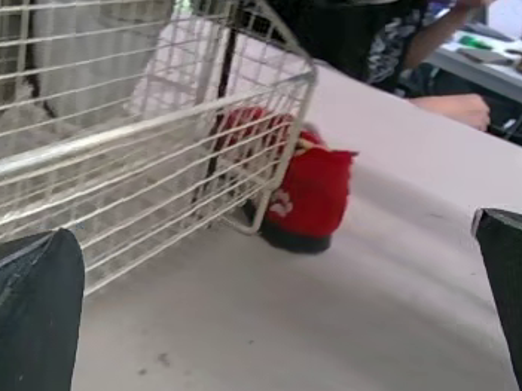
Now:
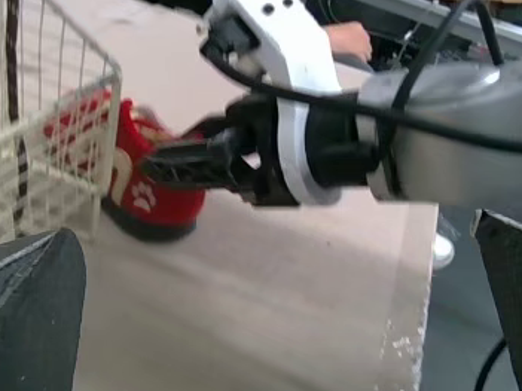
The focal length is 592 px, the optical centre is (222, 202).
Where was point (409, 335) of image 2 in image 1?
out of view
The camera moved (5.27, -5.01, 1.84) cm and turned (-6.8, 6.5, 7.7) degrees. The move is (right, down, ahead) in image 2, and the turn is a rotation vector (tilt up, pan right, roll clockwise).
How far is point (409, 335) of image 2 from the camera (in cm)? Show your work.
In image 1: out of view, so can't triangulate
Estimated depth: about 33.6 cm
